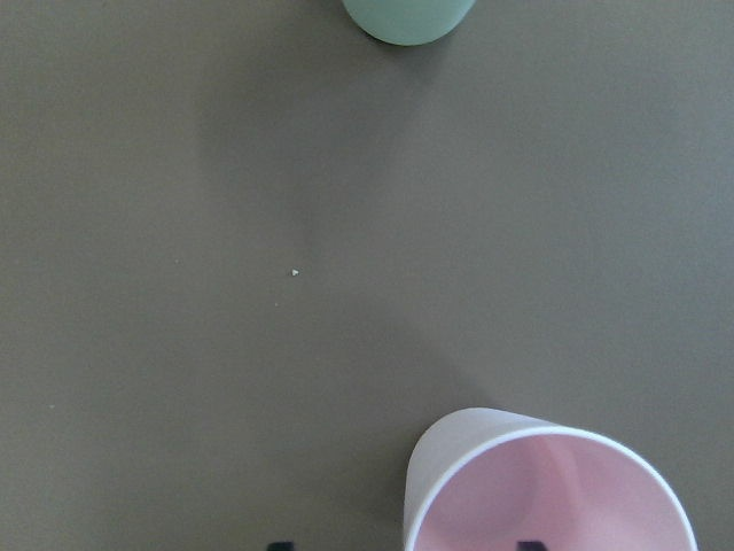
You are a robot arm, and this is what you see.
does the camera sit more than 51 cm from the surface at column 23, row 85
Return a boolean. False
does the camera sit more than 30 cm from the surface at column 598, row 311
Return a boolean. False
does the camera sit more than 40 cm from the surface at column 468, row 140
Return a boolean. False
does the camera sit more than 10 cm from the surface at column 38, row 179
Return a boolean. True
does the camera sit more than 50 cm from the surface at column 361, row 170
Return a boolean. False
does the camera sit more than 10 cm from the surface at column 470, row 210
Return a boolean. True
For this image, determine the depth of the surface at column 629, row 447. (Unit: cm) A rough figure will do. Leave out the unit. 22
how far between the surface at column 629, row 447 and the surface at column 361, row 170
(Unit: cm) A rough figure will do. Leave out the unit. 16
